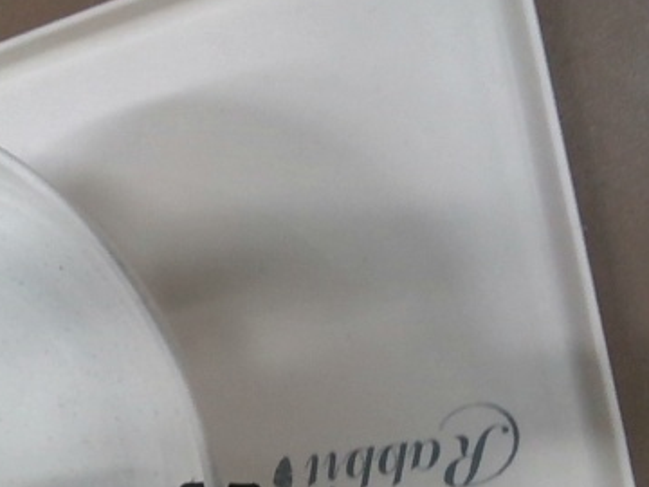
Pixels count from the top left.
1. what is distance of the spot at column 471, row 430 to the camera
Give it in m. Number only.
0.227
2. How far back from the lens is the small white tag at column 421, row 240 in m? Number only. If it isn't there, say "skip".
skip
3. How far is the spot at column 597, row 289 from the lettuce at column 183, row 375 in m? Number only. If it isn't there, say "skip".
skip
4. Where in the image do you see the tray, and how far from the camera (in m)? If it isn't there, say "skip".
column 406, row 231, 0.225 m
